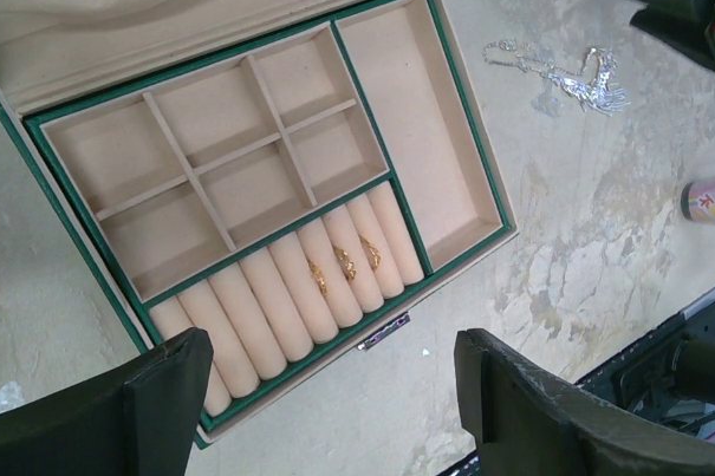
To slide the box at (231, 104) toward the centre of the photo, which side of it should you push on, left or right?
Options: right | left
left

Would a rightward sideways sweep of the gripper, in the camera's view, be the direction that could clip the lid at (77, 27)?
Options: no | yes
no

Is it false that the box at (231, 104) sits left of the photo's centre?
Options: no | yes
no

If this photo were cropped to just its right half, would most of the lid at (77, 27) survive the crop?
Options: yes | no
no

